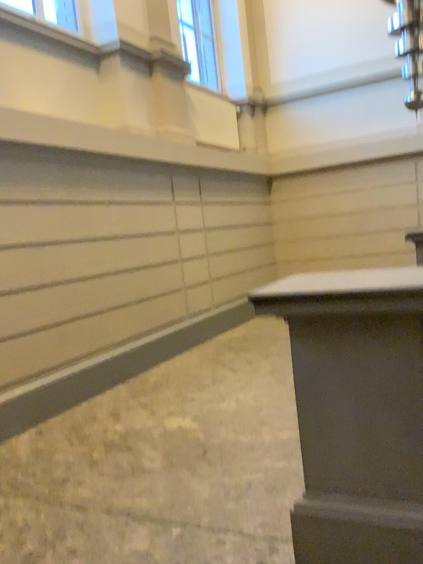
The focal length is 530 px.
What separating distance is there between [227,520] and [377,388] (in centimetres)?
98

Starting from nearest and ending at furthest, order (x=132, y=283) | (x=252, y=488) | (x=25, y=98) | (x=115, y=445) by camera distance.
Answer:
1. (x=252, y=488)
2. (x=115, y=445)
3. (x=25, y=98)
4. (x=132, y=283)

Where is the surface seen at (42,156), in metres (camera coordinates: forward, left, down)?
(3.94, 1.24, -0.93)

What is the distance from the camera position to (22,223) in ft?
12.2

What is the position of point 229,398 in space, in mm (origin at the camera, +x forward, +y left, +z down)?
(3748, -130, 822)

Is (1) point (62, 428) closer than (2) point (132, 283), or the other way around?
(1) point (62, 428)

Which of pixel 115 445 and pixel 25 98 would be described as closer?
pixel 115 445

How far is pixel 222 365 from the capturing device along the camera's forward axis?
4.73 meters

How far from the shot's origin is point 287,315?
1612mm

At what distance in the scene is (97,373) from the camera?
429 centimetres

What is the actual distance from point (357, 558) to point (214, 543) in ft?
1.96

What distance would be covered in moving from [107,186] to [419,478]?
3701 mm

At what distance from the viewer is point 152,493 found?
247 centimetres

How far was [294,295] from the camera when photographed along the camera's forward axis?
1580 millimetres

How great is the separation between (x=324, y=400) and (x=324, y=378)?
0.07 metres

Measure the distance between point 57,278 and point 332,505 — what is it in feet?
9.46

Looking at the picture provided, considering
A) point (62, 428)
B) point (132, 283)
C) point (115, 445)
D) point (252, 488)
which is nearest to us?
point (252, 488)

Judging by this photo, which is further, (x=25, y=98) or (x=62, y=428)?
(x=25, y=98)

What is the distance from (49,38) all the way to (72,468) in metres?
3.63

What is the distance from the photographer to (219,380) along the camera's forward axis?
423 centimetres

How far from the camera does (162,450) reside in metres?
2.95

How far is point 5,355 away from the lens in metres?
3.54

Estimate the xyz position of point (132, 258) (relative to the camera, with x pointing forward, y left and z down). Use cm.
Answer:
(488, 72, -22)
